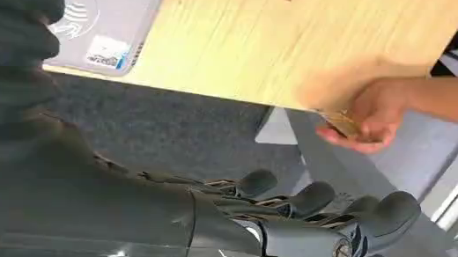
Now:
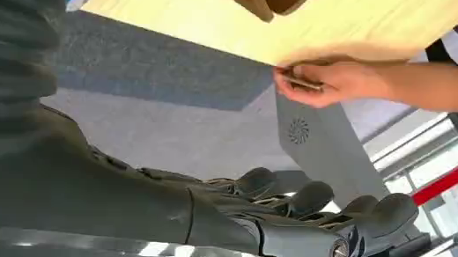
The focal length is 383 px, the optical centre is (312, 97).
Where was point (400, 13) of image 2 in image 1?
[399, 34]
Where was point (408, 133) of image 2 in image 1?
[456, 191]
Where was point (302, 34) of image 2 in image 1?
[318, 73]
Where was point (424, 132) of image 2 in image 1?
out of view
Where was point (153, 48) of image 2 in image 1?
[184, 170]
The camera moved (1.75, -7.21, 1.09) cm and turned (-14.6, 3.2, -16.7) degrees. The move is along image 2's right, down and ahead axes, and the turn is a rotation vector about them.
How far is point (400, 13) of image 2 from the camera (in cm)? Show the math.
Same point in image 1: (399, 34)
Lens distortion: small
Corrected for the turn = (399, 34) rotated by (14.6, -3.2, 16.7) degrees = (412, -43)
Parallax in y = -43 − 13 = -56 px
Pixels from centre = -43 − 97 = -140 px
Depth = (focal length × move down − pixels from centre × move ahead) ÷ parallax = (383 × (-7.21) − (-140) × 1.09) ÷ (-56) = (-2761.43 − (-152.6)) ÷ (-56) = -2608.83 ÷ (-56) = 46.6 cm
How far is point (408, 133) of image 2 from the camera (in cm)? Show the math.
Same point in image 1: (456, 191)
Lens distortion: small
Corrected for the turn = (456, 191) rotated by (14.6, -3.2, 16.7) degrees = (410, 124)
Parallax in y = 124 − 133 = -9 px, too small to triangulate
Estimated depth ≈ 354.6 cm
